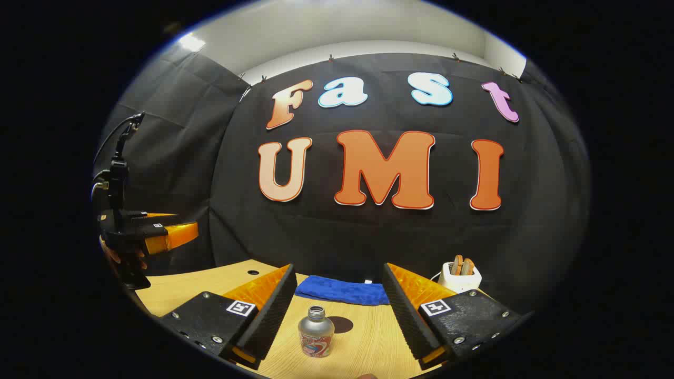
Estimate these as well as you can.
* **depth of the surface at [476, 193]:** 429 mm
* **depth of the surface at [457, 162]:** 467 mm
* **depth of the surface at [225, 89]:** 748 mm
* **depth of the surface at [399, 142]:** 540 mm
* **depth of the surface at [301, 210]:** 608 mm
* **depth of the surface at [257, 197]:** 667 mm
